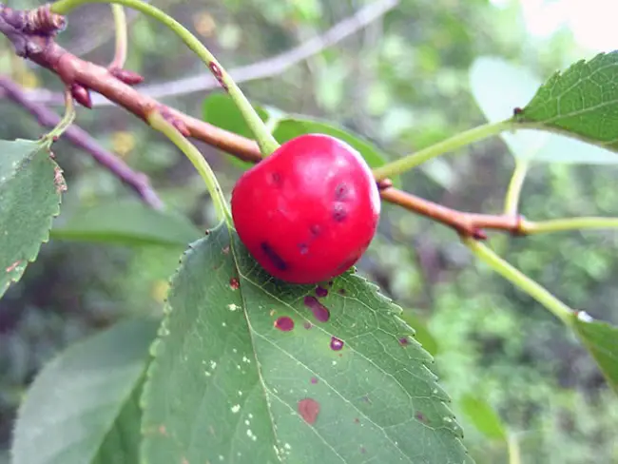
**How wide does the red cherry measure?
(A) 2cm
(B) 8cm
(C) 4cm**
(A) 2cm

